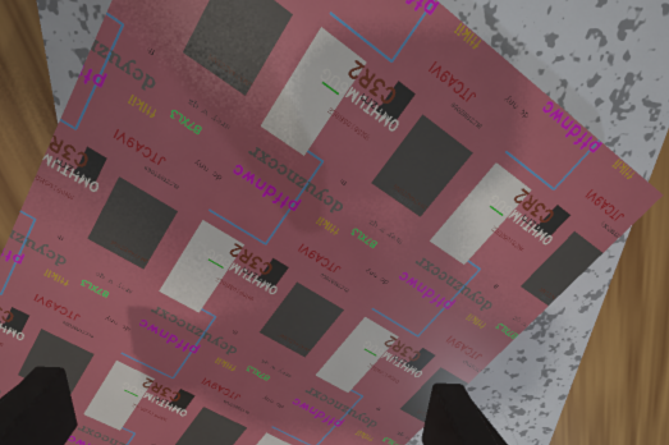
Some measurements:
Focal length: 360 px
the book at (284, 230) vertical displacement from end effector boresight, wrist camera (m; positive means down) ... -0.034
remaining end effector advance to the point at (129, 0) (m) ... 0.034
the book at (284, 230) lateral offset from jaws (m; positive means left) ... -0.008
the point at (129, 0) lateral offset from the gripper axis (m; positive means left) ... 0.030
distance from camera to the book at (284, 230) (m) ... 0.110
